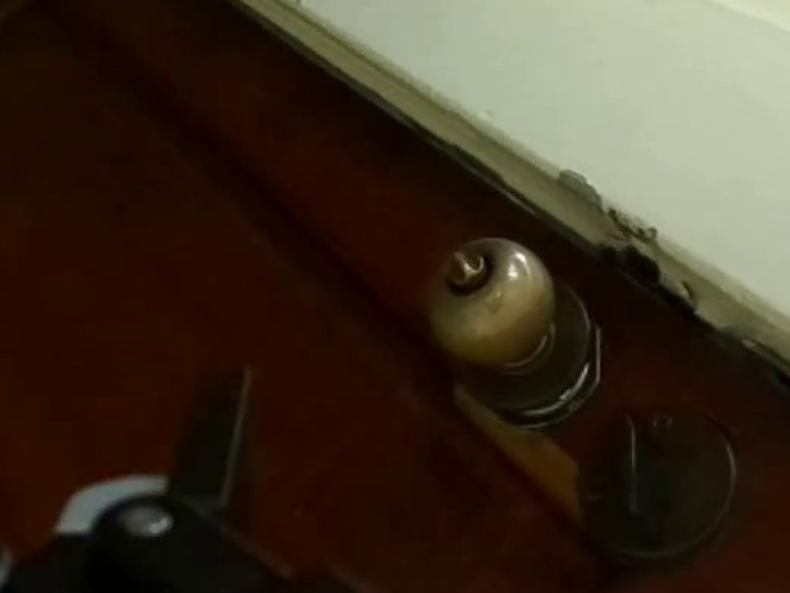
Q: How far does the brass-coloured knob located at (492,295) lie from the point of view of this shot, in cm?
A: 44
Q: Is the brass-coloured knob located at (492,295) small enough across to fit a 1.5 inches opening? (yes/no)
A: No.
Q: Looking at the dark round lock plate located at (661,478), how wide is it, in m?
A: 0.06
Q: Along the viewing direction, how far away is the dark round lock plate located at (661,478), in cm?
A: 43
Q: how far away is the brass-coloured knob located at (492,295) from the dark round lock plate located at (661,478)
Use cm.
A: 10
